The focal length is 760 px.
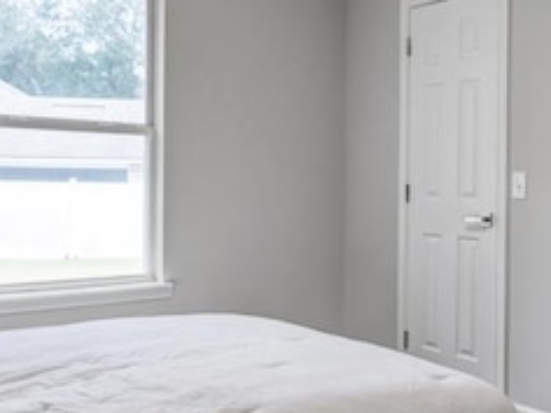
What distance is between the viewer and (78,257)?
3.74 metres

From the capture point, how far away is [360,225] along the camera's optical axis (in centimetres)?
440

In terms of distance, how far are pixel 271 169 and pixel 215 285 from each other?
0.71m

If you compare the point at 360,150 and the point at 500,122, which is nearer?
the point at 500,122

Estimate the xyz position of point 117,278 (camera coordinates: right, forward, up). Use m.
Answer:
(-0.74, 3.81, -0.35)

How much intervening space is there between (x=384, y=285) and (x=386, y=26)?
57.7 inches

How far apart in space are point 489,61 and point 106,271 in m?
2.12

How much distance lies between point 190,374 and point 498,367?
6.74ft

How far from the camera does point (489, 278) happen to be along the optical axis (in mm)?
3589

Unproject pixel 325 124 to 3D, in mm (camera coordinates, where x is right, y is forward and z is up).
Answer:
(311, 4450, 482)

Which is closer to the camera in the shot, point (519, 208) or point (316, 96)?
point (519, 208)

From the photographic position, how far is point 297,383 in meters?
1.85

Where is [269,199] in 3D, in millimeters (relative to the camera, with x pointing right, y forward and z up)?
(-14, 4236, 40)

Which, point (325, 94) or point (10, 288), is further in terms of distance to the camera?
point (325, 94)

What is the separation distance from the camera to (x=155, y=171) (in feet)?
12.8

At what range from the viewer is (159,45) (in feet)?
12.7

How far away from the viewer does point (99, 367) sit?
2.10 meters

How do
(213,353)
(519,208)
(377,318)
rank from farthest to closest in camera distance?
(377,318)
(519,208)
(213,353)

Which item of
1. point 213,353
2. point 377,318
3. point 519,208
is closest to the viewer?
point 213,353

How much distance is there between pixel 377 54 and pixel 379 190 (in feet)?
2.55

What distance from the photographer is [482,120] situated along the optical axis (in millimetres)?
3630

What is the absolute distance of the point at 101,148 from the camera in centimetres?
377

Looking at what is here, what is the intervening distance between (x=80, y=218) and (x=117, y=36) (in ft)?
2.94
